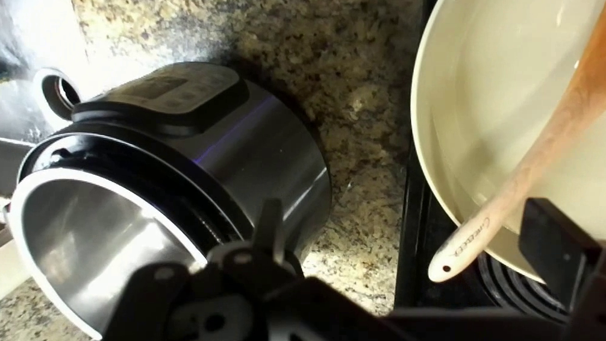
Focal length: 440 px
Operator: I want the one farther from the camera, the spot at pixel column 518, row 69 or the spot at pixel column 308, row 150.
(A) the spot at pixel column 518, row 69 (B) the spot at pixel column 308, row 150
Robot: (B) the spot at pixel column 308, row 150
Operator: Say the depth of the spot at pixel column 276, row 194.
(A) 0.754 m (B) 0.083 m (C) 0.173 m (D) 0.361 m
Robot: (D) 0.361 m
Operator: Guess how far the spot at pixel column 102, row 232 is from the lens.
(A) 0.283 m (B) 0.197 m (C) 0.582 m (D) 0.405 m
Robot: (D) 0.405 m
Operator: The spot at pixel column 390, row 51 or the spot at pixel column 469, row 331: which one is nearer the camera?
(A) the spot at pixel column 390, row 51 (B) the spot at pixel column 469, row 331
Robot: (B) the spot at pixel column 469, row 331
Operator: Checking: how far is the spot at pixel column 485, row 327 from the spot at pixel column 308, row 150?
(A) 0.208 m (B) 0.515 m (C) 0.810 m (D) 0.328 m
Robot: (D) 0.328 m
